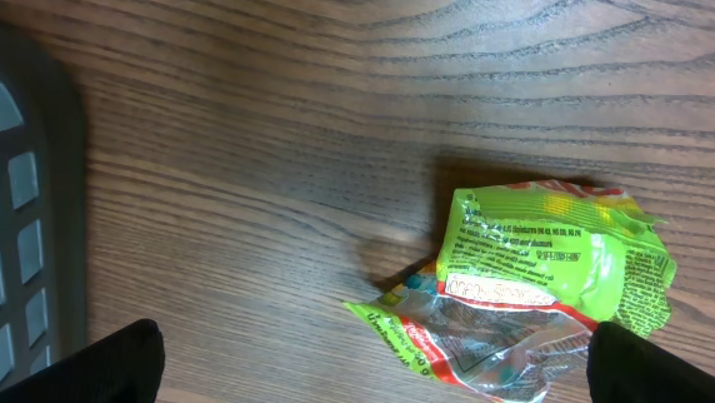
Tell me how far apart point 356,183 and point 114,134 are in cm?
12.8

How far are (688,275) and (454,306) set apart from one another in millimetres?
133

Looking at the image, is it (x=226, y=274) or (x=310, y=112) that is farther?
(x=226, y=274)

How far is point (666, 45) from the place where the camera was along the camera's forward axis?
0.556 feet

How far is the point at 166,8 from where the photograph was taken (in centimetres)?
18.5

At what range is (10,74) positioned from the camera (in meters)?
0.168

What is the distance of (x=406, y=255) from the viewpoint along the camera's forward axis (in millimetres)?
225

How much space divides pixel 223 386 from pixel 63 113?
195 millimetres

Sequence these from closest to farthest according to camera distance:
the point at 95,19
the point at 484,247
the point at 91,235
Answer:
1. the point at 484,247
2. the point at 95,19
3. the point at 91,235

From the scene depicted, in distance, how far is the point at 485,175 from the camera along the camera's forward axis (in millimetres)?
201

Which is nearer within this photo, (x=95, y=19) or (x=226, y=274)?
(x=95, y=19)

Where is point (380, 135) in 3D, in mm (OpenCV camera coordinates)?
(11, -32, 198)

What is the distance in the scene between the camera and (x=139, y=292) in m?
0.254

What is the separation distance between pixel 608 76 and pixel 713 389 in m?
0.153

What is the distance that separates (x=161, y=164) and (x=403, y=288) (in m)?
0.142

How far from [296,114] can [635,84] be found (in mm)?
156

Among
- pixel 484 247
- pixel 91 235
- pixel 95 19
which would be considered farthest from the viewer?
pixel 91 235

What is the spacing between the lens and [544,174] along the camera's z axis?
0.198 m

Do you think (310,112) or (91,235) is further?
(91,235)

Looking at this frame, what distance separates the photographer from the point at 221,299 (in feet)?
0.820

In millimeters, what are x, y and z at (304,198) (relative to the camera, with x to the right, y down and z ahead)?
(-28, -2, 216)

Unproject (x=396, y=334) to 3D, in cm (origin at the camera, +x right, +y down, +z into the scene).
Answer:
(2.0, 6.7, 20.2)

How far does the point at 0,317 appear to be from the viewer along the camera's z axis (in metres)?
0.173
